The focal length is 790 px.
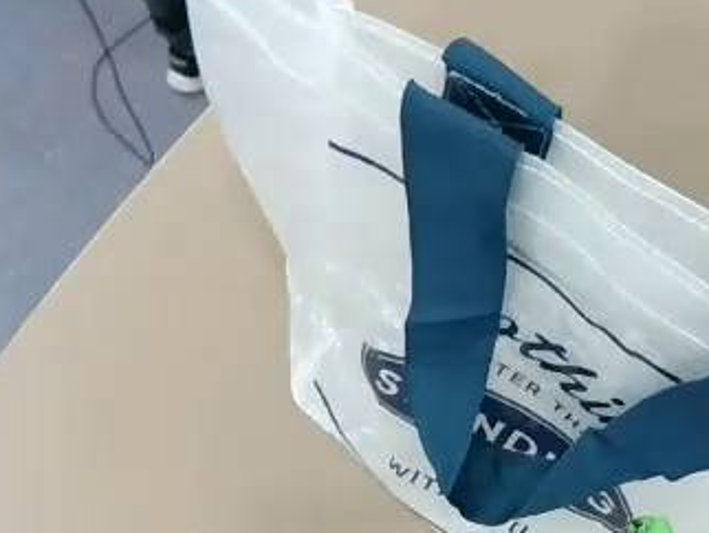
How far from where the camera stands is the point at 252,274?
1.655 ft

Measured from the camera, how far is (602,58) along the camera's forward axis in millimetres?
509

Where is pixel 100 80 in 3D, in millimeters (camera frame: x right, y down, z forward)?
(-539, -399, 1603)

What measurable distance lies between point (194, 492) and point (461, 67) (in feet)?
1.14

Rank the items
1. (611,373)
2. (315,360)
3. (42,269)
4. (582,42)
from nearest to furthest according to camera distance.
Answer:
(611,373) < (315,360) < (582,42) < (42,269)

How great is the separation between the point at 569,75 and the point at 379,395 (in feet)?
0.85

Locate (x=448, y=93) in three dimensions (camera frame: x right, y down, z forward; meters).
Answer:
(0.026, -0.050, 0.224)

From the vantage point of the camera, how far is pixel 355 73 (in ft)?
0.80

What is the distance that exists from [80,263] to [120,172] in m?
1.06

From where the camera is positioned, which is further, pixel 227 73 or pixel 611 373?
pixel 227 73

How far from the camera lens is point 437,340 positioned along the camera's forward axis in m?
0.30

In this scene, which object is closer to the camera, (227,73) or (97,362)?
(227,73)

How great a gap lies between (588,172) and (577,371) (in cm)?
9.3

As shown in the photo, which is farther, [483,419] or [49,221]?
[49,221]

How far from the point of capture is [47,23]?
1.68 metres

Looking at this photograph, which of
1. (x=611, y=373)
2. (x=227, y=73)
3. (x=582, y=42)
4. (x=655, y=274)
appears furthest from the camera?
(x=582, y=42)

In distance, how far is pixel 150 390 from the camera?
19.49 inches

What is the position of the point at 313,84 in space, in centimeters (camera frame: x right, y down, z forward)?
(-1.4, -6.1, 26.1)

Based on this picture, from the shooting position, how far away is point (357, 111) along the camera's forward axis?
255mm

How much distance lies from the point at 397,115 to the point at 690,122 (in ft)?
1.06

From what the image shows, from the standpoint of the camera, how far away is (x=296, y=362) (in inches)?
18.71

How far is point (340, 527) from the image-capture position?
17.95 inches

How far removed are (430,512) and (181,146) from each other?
0.29 metres
